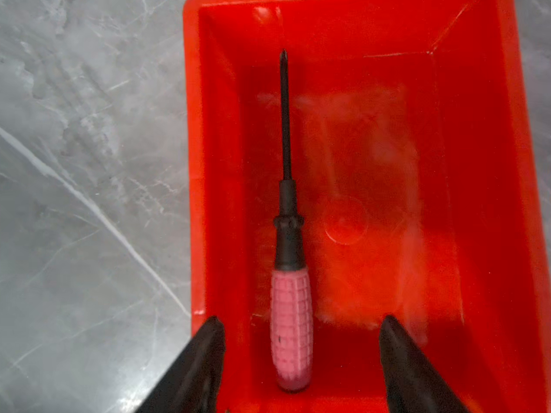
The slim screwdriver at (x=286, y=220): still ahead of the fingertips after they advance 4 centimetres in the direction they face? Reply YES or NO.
YES
